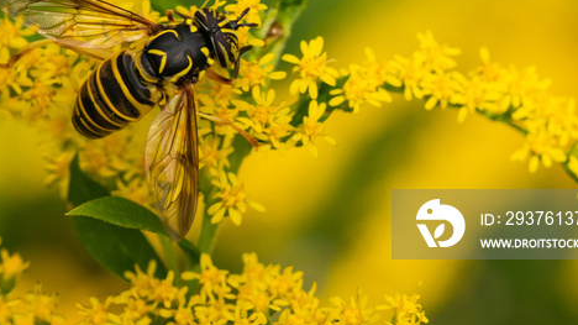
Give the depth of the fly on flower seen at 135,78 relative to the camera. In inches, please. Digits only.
4.0

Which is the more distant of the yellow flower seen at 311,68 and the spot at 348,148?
spot at 348,148

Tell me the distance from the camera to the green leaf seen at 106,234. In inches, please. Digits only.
4.0

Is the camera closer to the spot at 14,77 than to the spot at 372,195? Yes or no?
Yes

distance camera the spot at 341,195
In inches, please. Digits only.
5.1

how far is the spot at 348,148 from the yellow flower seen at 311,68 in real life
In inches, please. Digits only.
1.2

